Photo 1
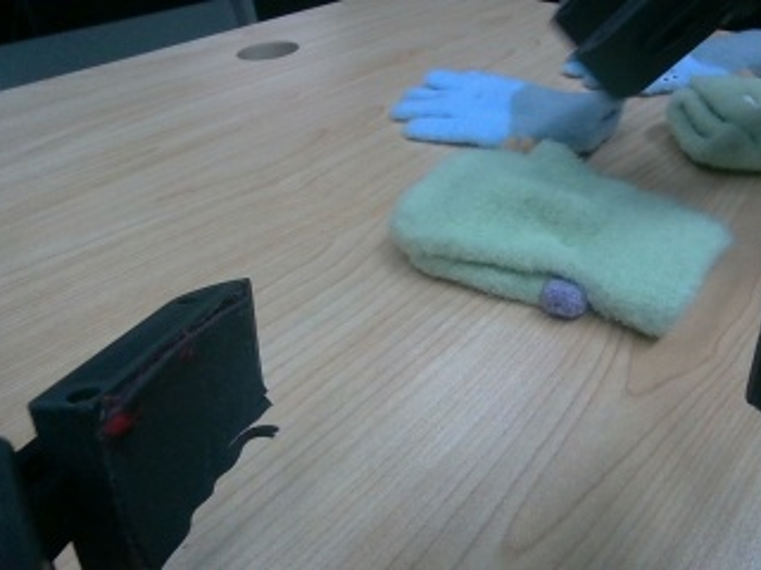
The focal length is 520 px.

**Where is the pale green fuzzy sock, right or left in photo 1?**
Right.

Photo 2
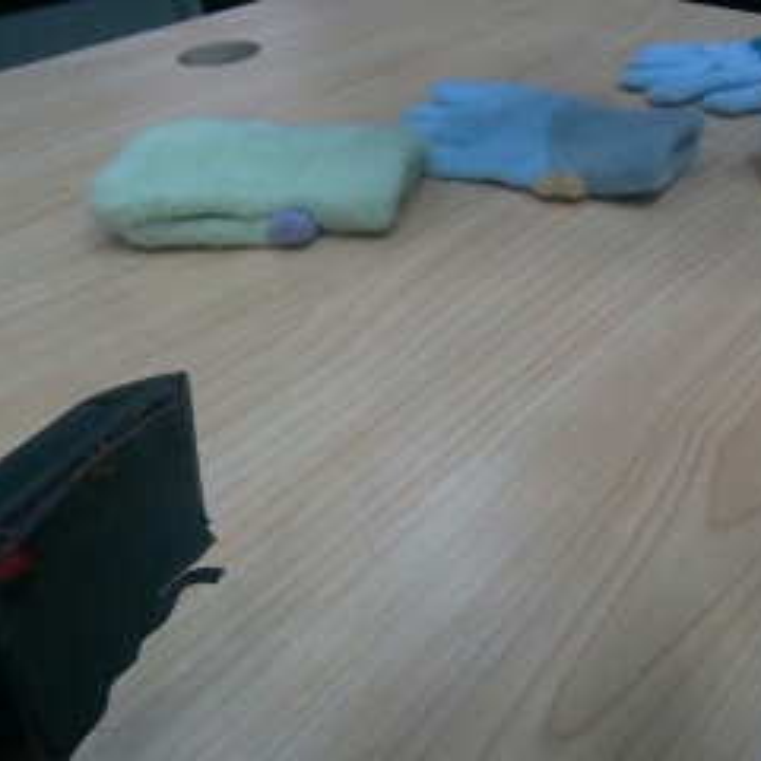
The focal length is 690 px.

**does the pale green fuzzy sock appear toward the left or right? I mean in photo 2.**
Left.

